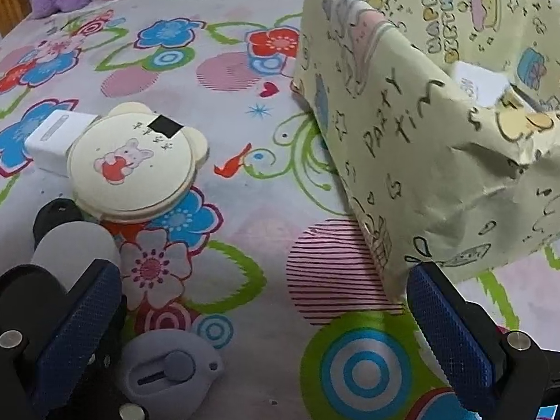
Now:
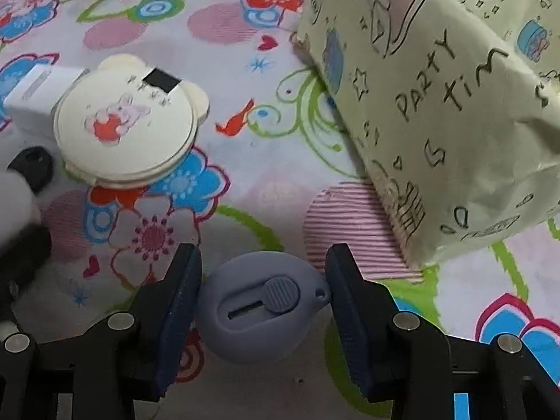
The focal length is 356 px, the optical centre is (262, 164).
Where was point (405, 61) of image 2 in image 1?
[367, 100]
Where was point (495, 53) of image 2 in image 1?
[432, 84]
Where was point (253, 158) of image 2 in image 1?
[247, 197]
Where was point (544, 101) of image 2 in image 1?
[476, 125]
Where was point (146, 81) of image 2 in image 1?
[151, 127]
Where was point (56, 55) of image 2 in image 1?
[75, 101]
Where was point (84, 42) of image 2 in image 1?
[101, 89]
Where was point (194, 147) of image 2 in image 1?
[193, 187]
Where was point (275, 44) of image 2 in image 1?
[276, 90]
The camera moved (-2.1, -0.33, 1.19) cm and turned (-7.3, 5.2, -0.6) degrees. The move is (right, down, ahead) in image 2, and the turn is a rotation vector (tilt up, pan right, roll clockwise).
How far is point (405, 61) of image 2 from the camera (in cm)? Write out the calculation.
Same point in image 1: (367, 100)
Lens distortion: too large to triangulate
Estimated depth ≈ 11.0 cm
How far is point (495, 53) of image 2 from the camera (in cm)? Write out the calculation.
Same point in image 1: (432, 84)
Lens distortion: too large to triangulate
Estimated depth ≈ 7.1 cm
